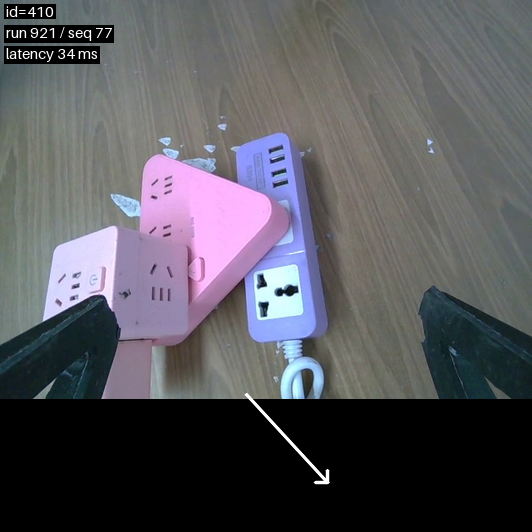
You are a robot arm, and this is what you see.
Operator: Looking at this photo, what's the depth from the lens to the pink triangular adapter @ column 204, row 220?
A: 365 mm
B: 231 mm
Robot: B
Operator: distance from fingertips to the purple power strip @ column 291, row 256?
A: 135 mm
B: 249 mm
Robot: A
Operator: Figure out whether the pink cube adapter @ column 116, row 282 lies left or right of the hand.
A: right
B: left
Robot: B
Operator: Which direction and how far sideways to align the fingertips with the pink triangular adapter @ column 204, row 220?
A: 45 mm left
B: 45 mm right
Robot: A
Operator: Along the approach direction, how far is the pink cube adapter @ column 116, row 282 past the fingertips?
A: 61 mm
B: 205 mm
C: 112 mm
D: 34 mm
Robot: A
